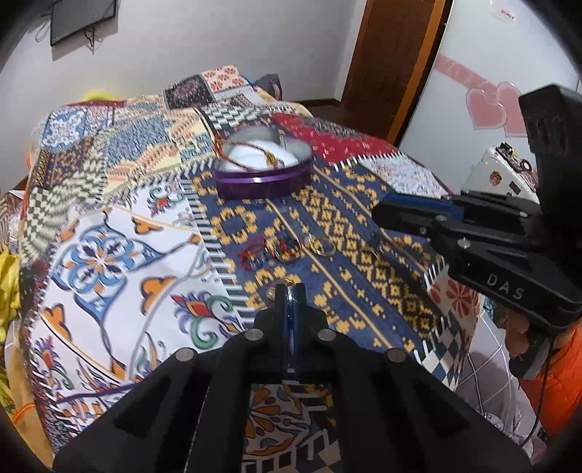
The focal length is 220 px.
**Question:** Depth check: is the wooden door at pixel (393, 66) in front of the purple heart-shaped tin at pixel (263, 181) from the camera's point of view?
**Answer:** No

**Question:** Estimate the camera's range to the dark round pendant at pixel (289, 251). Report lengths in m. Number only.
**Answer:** 0.178

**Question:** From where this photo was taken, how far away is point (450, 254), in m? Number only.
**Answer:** 0.087

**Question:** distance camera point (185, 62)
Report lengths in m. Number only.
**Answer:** 0.935

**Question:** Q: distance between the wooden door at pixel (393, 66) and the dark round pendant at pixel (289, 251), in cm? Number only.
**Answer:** 194.3

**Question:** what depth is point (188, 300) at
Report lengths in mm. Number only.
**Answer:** 128

